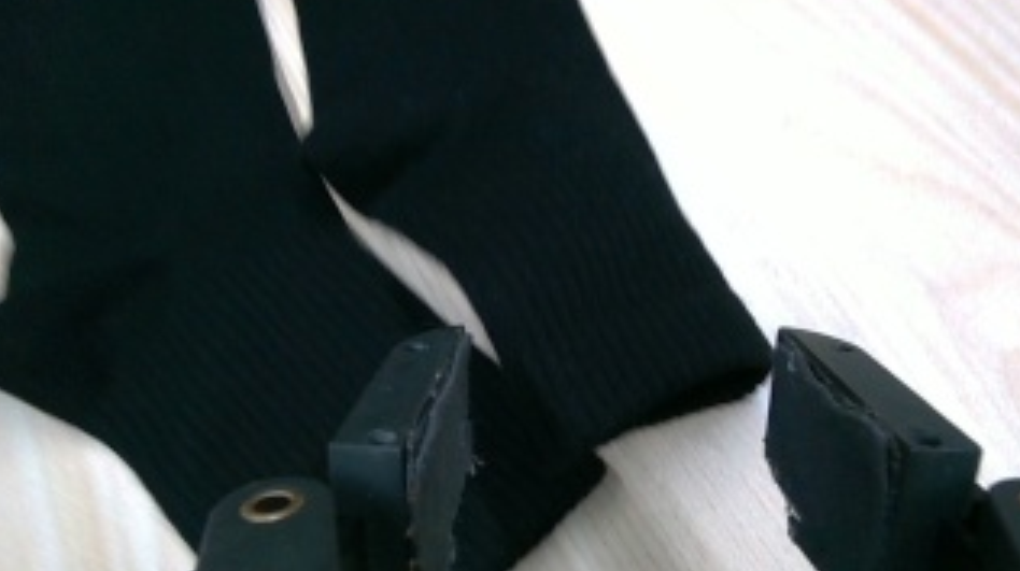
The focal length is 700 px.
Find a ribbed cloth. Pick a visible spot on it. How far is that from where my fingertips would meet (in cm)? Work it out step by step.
Where the fingertips would meet: pixel (615, 379), depth ≈ 11.2 cm
Ribbed cloth: pixel (479, 140), depth ≈ 18.3 cm
Ahead = object depth - fingertip depth = 18.3 - 11.2 = 7.1 cm
Right of the fingertips ≈ -3.0 cm
Down from the fingertips ≈ -5.8 cm
Total distance = √(ahead² + right² + down²) = √(7.1² + (-3.0)² + (-5.8)²) = 9.6 cm
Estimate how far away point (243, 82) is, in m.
0.193
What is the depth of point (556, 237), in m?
0.170
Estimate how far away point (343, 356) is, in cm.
16.4
